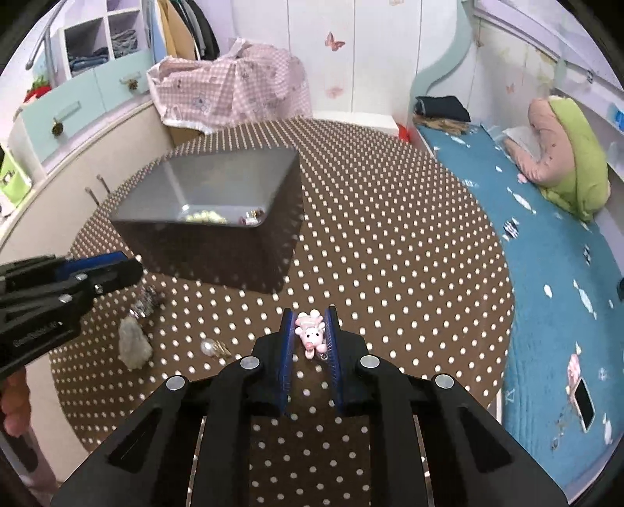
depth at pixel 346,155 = 30.4 cm
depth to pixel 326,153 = 31.1 cm
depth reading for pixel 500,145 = 102.6 cm
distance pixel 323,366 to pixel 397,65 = 167.7 cm
